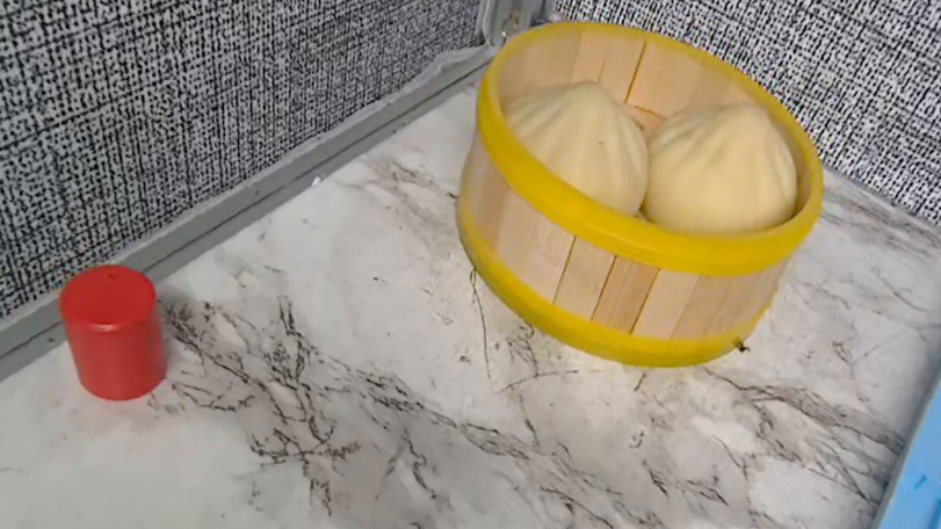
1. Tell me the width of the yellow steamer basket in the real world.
~14.1 centimeters
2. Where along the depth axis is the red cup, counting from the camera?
~26.0 centimeters
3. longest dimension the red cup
~4.5 centimeters
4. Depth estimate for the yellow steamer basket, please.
~32.0 centimeters
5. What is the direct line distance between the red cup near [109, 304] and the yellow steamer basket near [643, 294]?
~19.9 centimeters
